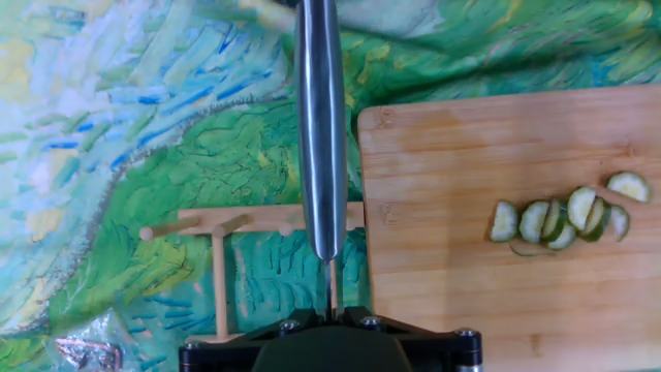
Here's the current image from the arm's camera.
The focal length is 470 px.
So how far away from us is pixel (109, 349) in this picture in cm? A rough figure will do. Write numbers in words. forty-one centimetres
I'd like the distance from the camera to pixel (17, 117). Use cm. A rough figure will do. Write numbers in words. forty centimetres
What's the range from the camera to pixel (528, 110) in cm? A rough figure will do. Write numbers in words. thirty-nine centimetres
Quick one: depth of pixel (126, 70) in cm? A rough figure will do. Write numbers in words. forty centimetres
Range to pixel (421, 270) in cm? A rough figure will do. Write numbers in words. thirty-nine centimetres
